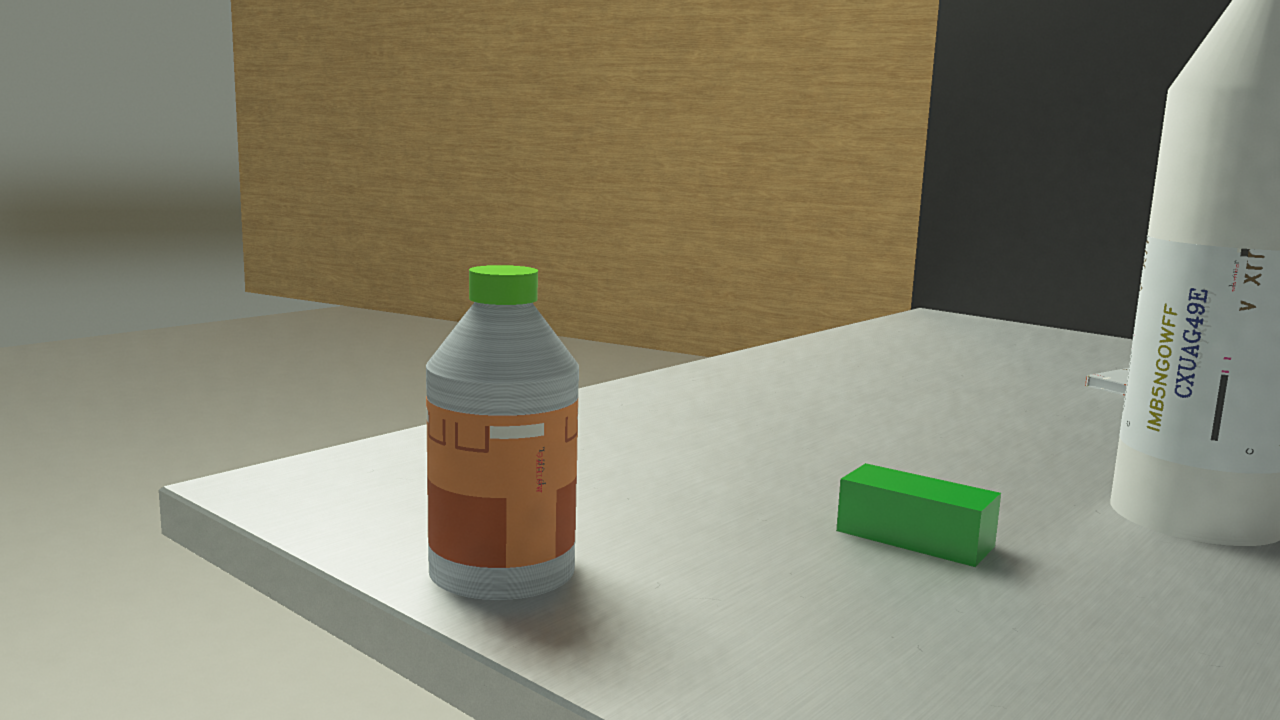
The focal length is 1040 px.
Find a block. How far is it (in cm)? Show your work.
Pixel: (919, 513)
Edges: (839, 497), (996, 531)
Size in pixels = sqrt((996 - 839)^2 + (531 - 497)^2) = 161 px
Physical size: about 7.9 cm
Distance from the camera = focal length * physical size / size in pixels = 1040 * 7.9 / 161 = 51.0 cm
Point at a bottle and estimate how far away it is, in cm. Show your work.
Pixel: (502, 445)
Edges: (502, 265), (502, 599)
Size in pixels = 599 - 265 = 334 px
Physical size: about 14.5 cm
Distance from the camera = focal length * physical size / size in pixels = 1040 * 14.5 / 334 = 45.1 cm
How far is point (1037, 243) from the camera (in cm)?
115.9
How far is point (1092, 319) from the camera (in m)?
1.132
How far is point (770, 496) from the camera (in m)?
0.596
